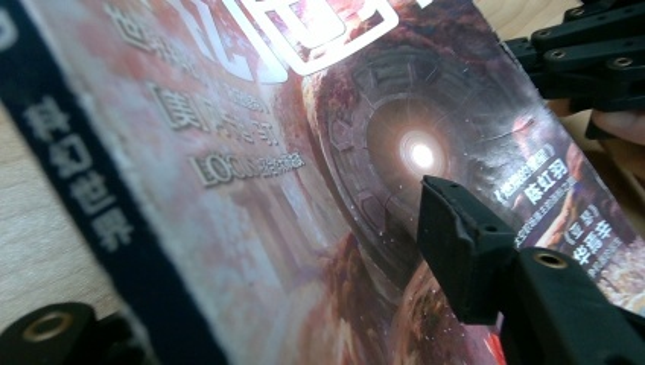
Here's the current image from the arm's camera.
Please tell me the depth of the spot at pixel [522, 60] as seen from the camera.
15.7 centimeters
Please tell me the depth of the spot at pixel [344, 88] as seen from the camera.
12.9 centimeters
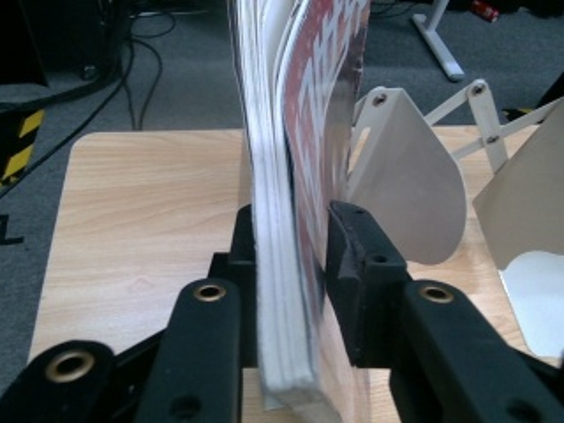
Please tell me the depth of the spot at pixel [106, 208] as seen from the camera.
34.3 centimeters
Please tell me the depth of the spot at pixel [362, 221] as seen from the camera.
10.0 centimeters
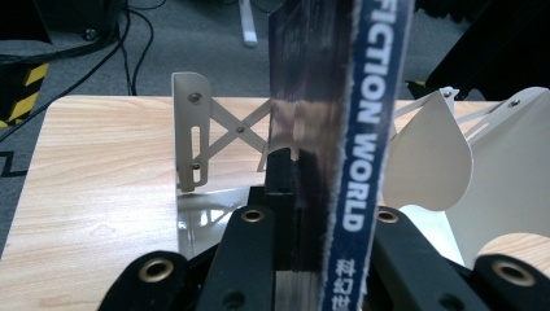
Please tell me the depth of the spot at pixel [136, 276] as seen from the camera.
5.7 centimeters
Please tell me the depth of the spot at pixel [228, 65] as seen from the camera.
135.0 centimeters
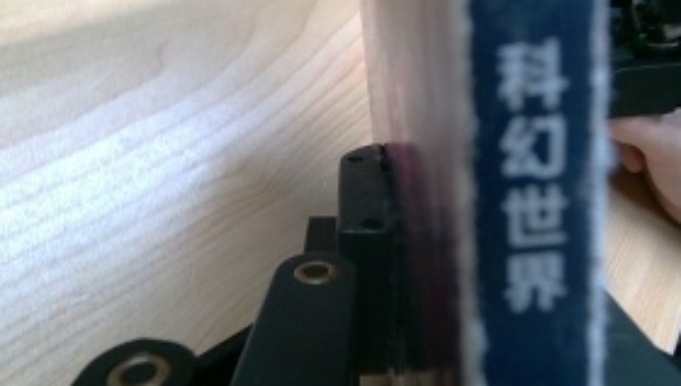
Please tell me the depth of the spot at pixel [190, 95] as seen from the camera.
21.8 centimeters
Please tell me the depth of the spot at pixel [519, 180] as seen from the camera.
3.9 centimeters
